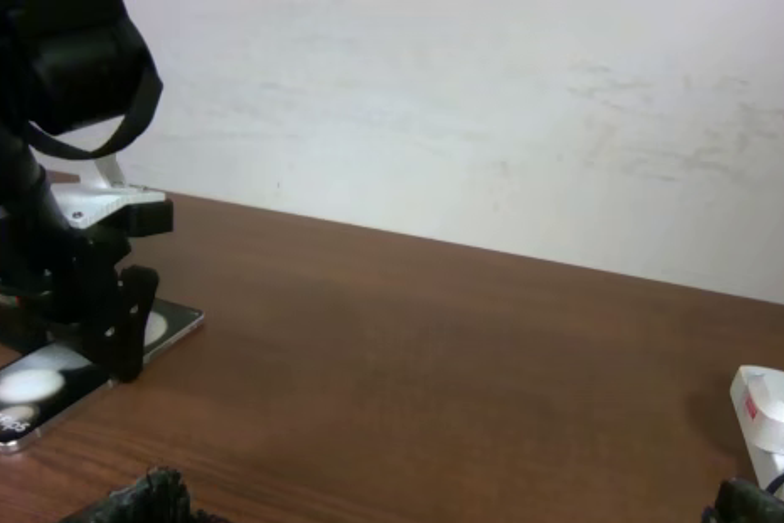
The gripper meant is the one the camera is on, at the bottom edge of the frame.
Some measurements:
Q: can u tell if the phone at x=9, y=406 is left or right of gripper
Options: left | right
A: left
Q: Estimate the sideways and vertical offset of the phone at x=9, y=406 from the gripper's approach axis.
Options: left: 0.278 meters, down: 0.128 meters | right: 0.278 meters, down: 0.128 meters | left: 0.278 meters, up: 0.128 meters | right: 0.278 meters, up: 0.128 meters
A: left: 0.278 meters, down: 0.128 meters
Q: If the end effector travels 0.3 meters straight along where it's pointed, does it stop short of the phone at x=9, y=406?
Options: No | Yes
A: No
